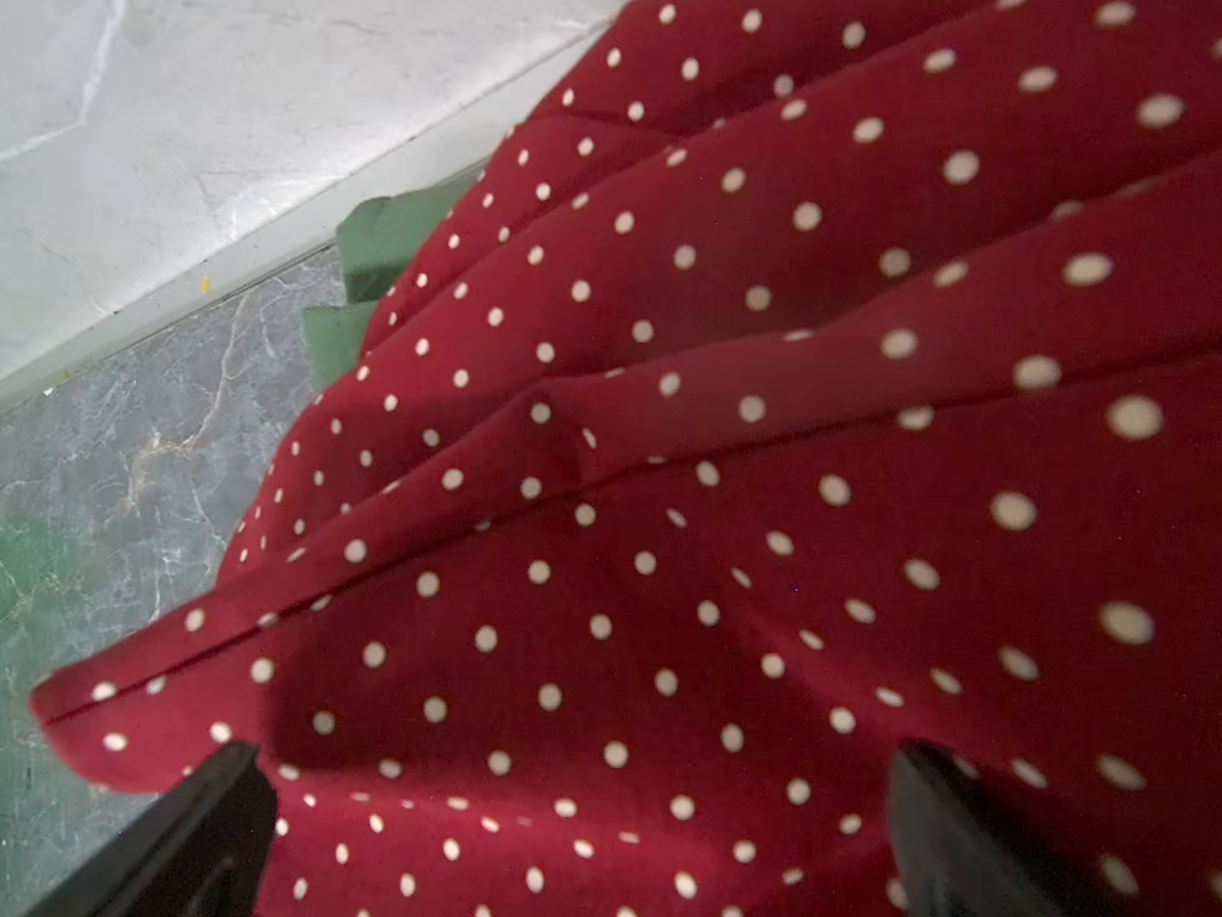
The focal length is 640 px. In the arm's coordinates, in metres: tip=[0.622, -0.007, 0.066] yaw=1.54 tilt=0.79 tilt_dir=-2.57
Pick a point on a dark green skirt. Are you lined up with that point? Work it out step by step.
Dark green skirt: at (378, 245)
Going straight down, the gripper lands at: (701, 698)
Error right in the image ≈ -0.090 m
Error up in the image ≈ 0.109 m
Image right, in the arm's axes = (cos(yaw), sin(yaw)) = (cos(1.54), sin(1.54)) = (0.031, 1.000)
Image up, in the arm's axes = (-sin(yaw), cos(yaw)) = (-1.000, 0.031)
Move = error right × image right + error up × image up = -0.090 × (0.031, 1.000) + 0.109 × (-1.000, 0.031) = (-0.112, -0.087) m
Goal = tip + move = (0.622, -0.007) + (-0.112, -0.087) = (0.510, -0.094) m
Length of the move = √((-0.112)² + (-0.087)²) = 0.142 m
Lined up (within 0.02 m)? 0.142 ≥ 0.02, so no
